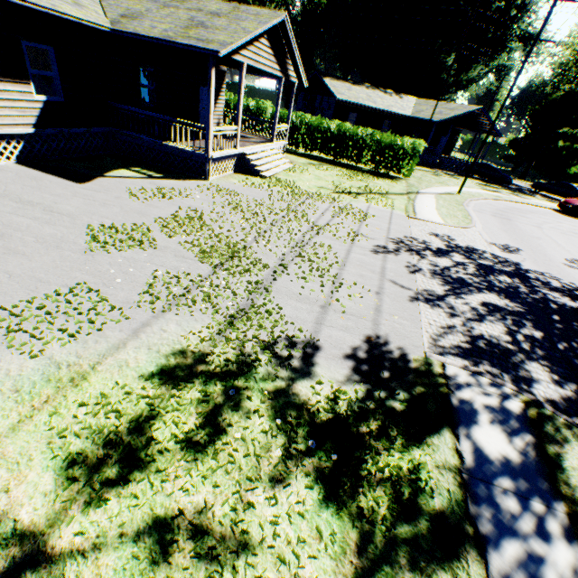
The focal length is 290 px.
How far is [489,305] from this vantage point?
7.76m

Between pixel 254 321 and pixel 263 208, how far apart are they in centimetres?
663

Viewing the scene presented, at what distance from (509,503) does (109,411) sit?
16.6ft

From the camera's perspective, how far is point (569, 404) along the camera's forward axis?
527cm

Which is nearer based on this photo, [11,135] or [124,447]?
[124,447]

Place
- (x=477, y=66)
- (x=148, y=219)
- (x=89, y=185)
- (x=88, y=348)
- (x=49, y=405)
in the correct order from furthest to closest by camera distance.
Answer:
(x=477, y=66) > (x=89, y=185) > (x=148, y=219) > (x=88, y=348) > (x=49, y=405)

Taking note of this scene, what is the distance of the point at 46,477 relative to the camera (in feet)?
9.75

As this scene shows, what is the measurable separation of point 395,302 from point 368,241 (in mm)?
3702

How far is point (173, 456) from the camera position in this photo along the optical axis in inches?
130

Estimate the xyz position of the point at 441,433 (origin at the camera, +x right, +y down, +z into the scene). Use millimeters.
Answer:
(2191, 2087, 4160)

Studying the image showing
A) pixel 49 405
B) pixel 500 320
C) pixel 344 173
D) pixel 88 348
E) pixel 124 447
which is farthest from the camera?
pixel 344 173

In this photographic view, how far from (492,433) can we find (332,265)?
16.6ft

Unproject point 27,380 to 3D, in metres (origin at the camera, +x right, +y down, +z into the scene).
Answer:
(-3.41, 1.20, 3.77)

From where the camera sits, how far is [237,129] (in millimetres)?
13555

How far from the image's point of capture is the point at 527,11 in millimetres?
44000

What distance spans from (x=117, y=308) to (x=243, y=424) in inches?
124

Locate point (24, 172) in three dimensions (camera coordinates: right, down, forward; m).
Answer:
(-8.68, -3.81, 9.49)

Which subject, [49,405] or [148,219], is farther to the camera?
[148,219]

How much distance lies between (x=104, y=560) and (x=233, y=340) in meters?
2.95

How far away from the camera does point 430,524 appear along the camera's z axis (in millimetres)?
3275

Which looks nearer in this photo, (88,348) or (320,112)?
(88,348)

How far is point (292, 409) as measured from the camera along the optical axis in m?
4.15

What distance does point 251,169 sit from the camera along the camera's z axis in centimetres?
1482
